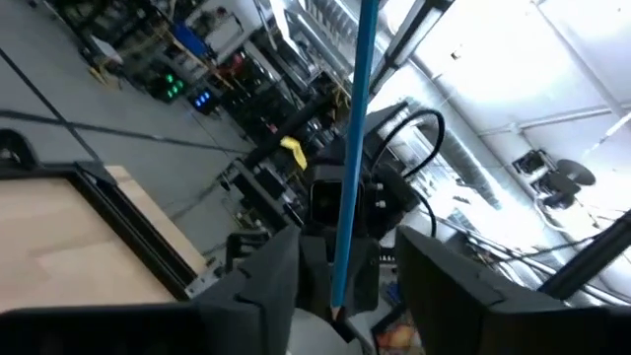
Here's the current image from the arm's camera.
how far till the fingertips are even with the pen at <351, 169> 0.056 m
